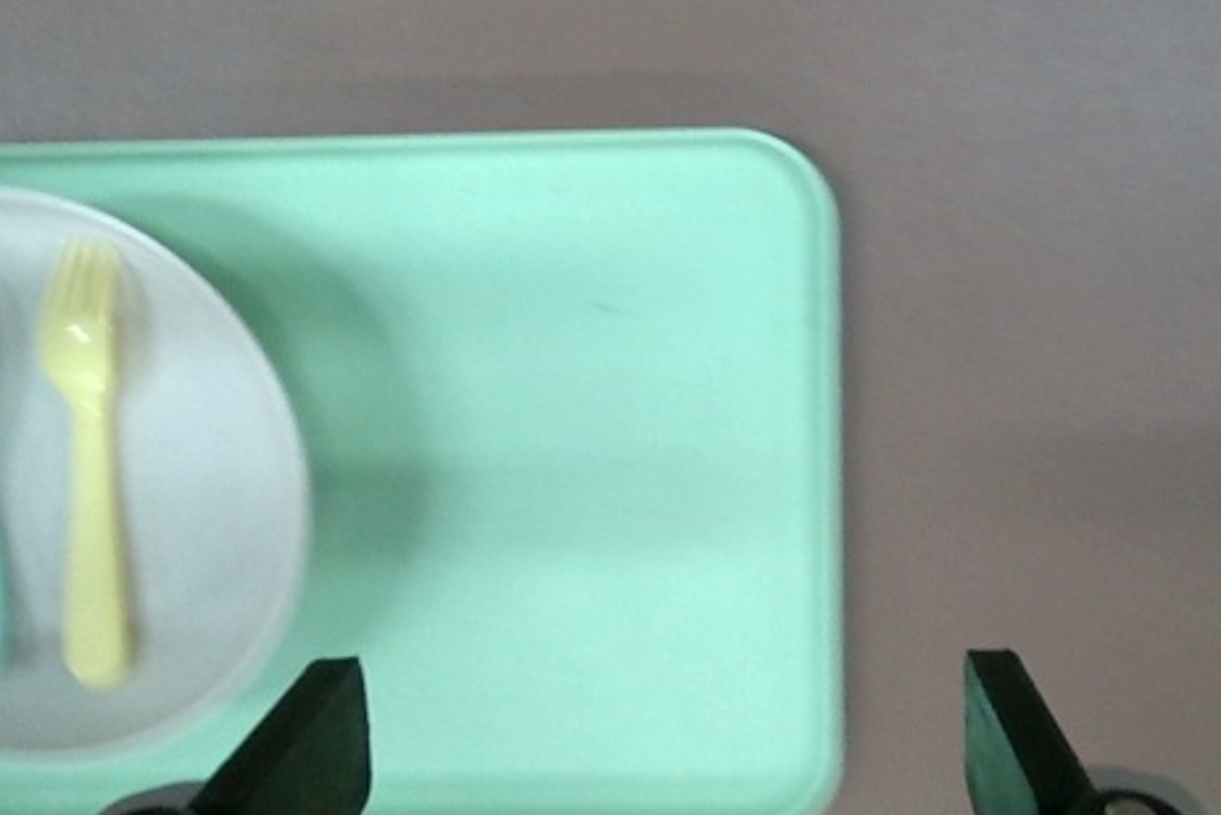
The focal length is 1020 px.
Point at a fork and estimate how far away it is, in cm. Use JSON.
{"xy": [80, 309], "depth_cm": 35.6}
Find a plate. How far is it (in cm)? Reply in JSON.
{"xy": [214, 483], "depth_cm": 37.4}
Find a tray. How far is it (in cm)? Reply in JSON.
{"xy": [555, 349], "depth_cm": 36.9}
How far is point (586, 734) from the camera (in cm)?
38.8
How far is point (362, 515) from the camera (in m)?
0.379
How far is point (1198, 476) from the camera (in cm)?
37.1
